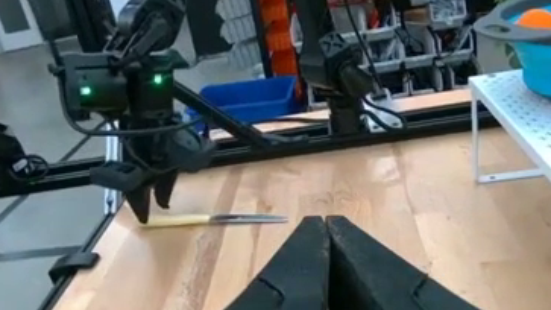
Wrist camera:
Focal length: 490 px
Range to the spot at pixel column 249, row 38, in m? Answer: 2.769 meters.
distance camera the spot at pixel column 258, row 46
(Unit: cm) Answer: 273.7 centimeters.
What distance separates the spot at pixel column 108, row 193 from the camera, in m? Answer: 0.754 meters.
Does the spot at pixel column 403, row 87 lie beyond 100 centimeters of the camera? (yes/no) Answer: Yes.
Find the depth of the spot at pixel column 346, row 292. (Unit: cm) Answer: 8.2 centimeters.
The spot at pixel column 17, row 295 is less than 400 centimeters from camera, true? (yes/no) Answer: Yes.
